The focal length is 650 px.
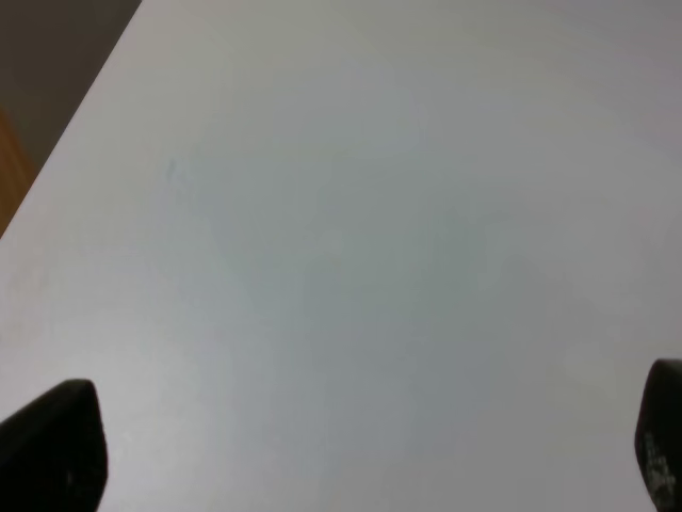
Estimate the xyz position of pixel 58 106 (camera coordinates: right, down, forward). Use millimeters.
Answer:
(-505, -261, 1172)

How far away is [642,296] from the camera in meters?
0.421

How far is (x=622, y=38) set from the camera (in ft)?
1.819

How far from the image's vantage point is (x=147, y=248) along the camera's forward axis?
41.7 centimetres

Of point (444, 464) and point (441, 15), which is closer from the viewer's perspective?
point (444, 464)

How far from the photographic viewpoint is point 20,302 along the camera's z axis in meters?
0.392

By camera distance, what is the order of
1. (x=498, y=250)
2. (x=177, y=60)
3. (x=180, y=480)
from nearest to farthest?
(x=180, y=480) < (x=498, y=250) < (x=177, y=60)

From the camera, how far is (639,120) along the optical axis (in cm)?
50.5

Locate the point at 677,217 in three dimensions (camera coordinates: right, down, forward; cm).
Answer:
(23.5, -2.5, 45.7)

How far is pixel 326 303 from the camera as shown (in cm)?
40.3

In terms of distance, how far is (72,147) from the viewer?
458 mm

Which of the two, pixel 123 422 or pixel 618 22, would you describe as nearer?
pixel 123 422

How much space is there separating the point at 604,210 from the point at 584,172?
0.034 m

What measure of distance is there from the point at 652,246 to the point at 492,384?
0.158 m

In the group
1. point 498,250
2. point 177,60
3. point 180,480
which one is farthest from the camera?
point 177,60

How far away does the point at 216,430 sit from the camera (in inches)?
14.08

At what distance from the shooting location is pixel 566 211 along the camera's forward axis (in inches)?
17.85

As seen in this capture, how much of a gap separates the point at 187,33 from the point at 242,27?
45 mm

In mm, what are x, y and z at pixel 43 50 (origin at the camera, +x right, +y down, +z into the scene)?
(-512, -347, 1129)

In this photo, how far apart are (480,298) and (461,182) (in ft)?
0.303

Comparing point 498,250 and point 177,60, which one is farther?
point 177,60

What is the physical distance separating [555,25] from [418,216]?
0.243 meters

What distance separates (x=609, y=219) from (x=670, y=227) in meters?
0.043
